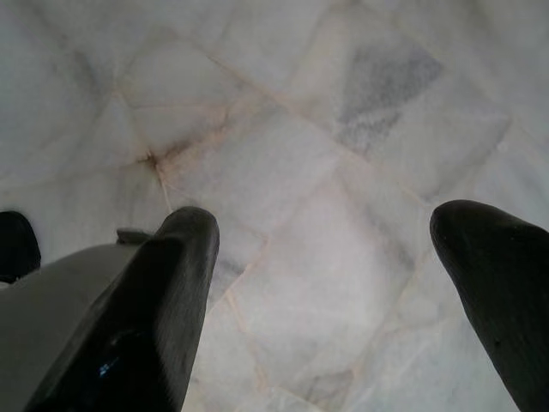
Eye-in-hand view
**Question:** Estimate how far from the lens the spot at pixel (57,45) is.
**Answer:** Around 59.2 cm.

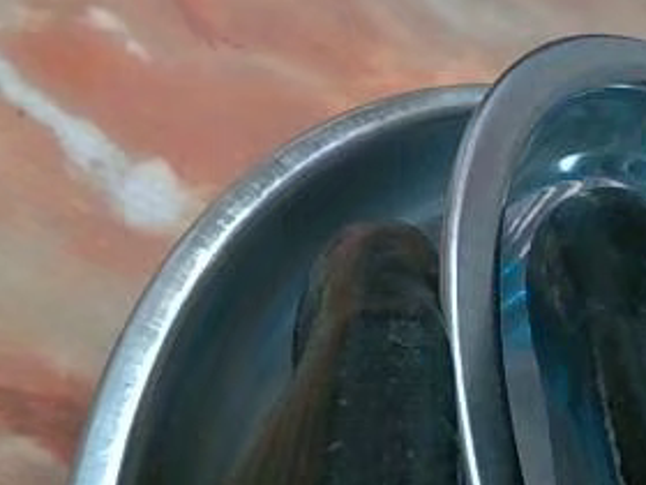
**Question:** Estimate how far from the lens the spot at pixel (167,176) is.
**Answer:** Around 18.3 cm.

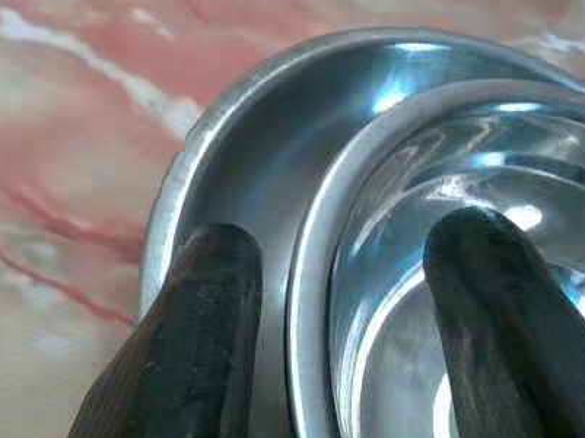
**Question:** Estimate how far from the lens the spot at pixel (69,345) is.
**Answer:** Around 12.8 cm.

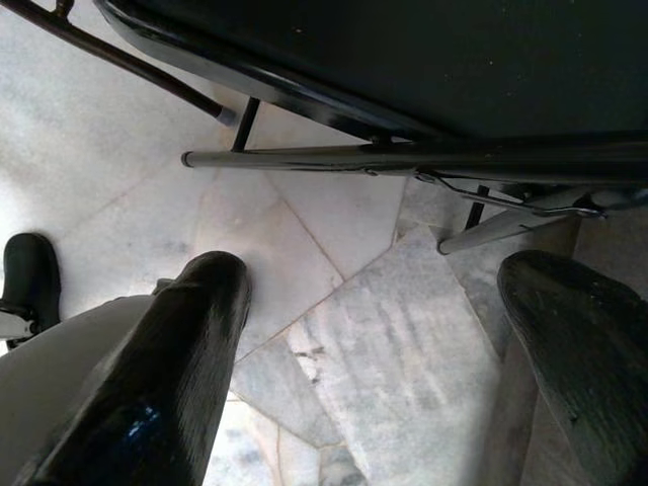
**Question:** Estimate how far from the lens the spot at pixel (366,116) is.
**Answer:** Around 25.7 cm.

